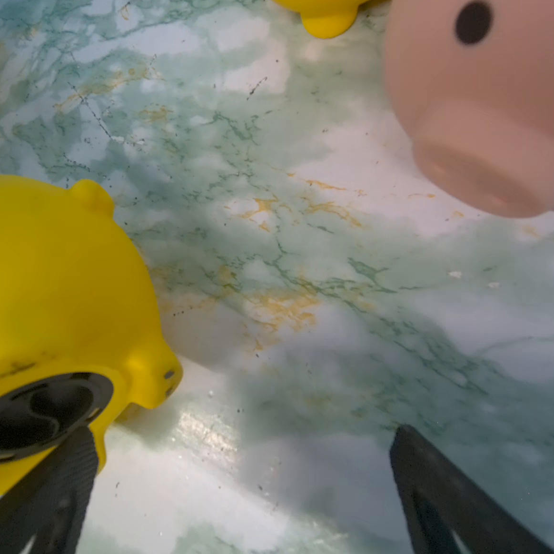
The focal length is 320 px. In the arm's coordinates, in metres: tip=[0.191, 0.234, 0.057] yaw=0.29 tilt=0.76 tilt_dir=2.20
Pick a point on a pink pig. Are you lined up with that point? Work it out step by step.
Pink pig: pixel (529, 74)
Going straight down, the gripper lands at: (269, 413)
Gap right in the image ≈ 0.072 m
Gap up in the image ≈ 0.079 m
Image right, in the arm's axes = (cos(yaw), sin(yaw)) = (cos(0.29), sin(0.29)) = (0.958, 0.286)
Image up, in the arm's axes = (-sin(yaw), cos(yaw)) = (-0.286, 0.958)
Move = gap right × image right + gap up × image up = 0.072 × (0.958, 0.286) + 0.079 × (-0.286, 0.958) = (0.046, 0.096) m
Goal = tip + move = (0.191, 0.234) + (0.046, 0.096) = (0.237, 0.330) m
Length of the move = √(0.046² + 0.096²) = 0.106 m
Lined up (within 0.02 m)? 0.106 ≥ 0.02, so no
